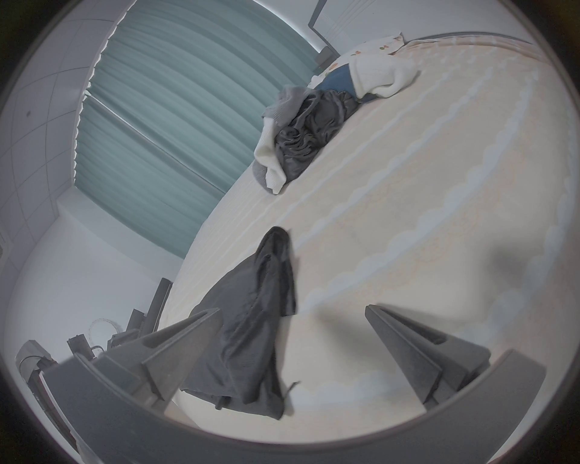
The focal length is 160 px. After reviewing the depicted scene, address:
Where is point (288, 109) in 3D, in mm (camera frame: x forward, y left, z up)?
(253, 2, 233)

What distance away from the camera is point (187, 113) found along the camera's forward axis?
1.11 m

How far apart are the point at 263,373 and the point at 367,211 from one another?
175 millimetres

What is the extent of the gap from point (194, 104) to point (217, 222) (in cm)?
128.3

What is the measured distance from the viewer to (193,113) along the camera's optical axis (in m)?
1.13

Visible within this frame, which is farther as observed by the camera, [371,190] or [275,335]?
[371,190]

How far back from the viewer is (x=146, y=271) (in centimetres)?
185.5

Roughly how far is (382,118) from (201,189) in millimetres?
1923

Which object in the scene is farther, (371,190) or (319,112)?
(319,112)

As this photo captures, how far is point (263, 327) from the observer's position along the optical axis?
13.0cm

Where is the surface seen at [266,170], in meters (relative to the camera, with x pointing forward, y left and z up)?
(0.323, 0.049, 0.133)

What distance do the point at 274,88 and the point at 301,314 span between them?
1.66 m

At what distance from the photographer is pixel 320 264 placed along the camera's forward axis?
0.491 feet

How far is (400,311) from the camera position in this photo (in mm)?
79

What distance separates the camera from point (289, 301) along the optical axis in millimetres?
145

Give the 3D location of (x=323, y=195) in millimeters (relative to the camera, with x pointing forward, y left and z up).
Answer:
(205, -46, 49)

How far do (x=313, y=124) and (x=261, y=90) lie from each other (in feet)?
4.48

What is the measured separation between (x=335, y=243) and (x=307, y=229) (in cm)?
5.1

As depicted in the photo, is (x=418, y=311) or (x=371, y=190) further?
(x=371, y=190)

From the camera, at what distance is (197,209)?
1844 millimetres

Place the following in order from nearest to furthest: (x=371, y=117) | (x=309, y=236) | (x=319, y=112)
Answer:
(x=309, y=236) < (x=371, y=117) < (x=319, y=112)

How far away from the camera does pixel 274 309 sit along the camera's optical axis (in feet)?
0.46

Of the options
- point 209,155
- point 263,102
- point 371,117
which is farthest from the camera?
point 209,155
